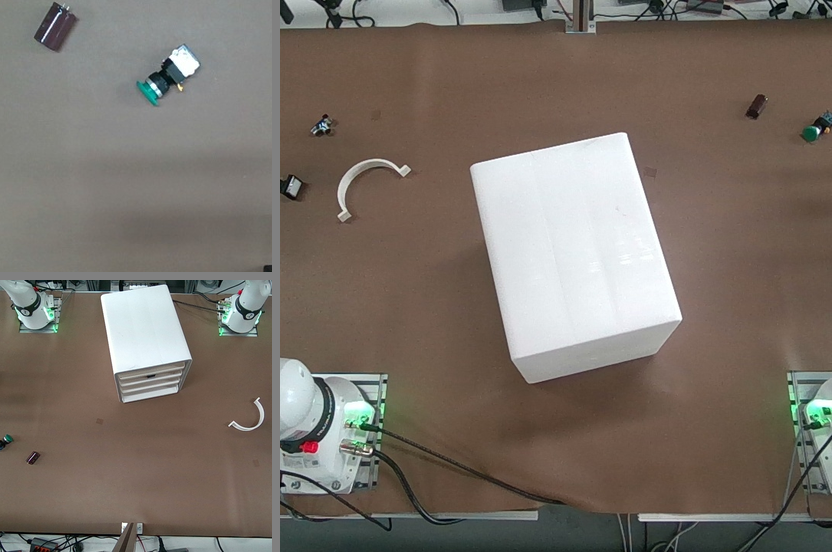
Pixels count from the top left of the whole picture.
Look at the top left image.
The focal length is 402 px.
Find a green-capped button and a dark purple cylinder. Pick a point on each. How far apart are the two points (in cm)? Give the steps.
Green-capped button: pixel (167, 77), depth ≈ 49.4 cm
Dark purple cylinder: pixel (55, 25), depth ≈ 48.1 cm
Offset in the image plane ≈ 14.8 cm
Depth offset = 49.4 − 48.1 = 1.3 cm
Distance = √(offset in the image plane² + depth offset²) = √(14.8² + 1.3²) = 14.9 cm
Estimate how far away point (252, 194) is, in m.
0.541
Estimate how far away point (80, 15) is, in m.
0.501
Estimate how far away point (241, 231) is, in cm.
55.1
